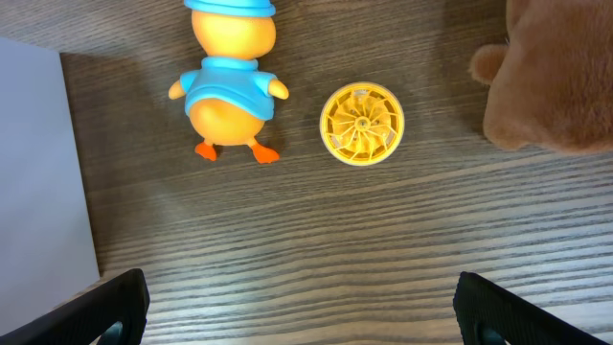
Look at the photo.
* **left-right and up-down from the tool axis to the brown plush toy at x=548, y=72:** right: 11.4 centimeters / up: 5.3 centimeters
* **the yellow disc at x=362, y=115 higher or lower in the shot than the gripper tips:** higher
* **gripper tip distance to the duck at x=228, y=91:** 12.6 centimeters
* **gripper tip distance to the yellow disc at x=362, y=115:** 12.4 centimeters
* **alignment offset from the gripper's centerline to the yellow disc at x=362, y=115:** right: 3.6 centimeters / up: 2.3 centimeters
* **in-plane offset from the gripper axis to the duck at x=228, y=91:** left: 4.4 centimeters / up: 3.8 centimeters
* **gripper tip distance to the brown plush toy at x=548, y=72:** 14.9 centimeters
